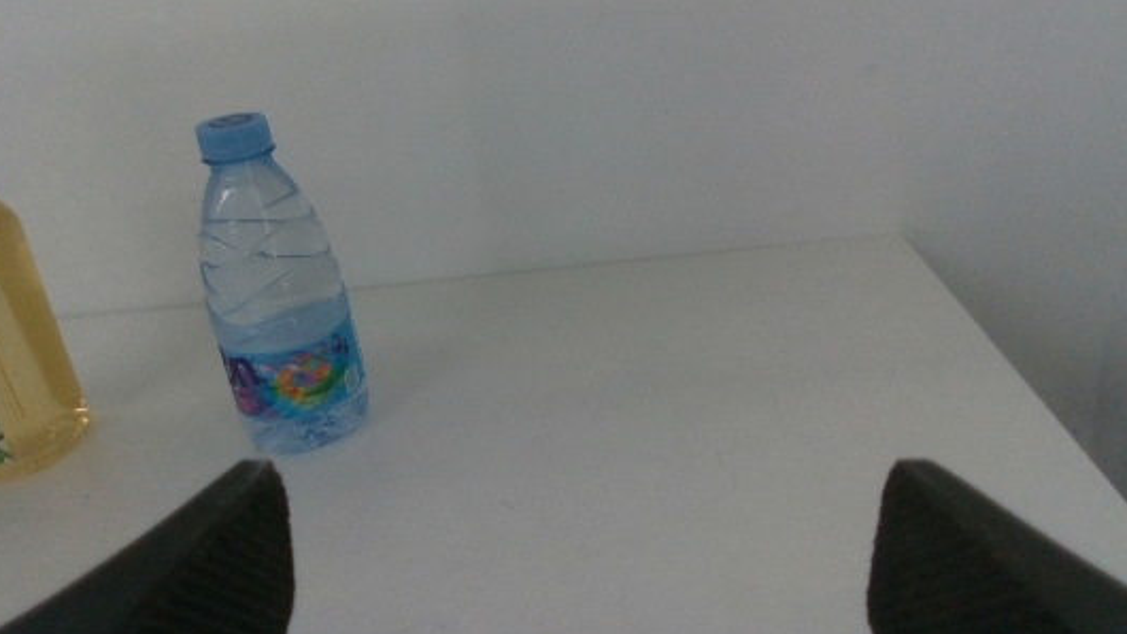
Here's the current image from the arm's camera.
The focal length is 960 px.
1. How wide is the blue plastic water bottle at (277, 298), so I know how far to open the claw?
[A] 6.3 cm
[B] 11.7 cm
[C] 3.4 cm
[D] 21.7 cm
A
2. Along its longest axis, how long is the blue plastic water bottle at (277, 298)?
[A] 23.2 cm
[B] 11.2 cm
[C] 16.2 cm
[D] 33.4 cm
C
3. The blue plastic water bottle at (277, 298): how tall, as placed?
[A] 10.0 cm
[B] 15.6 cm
B
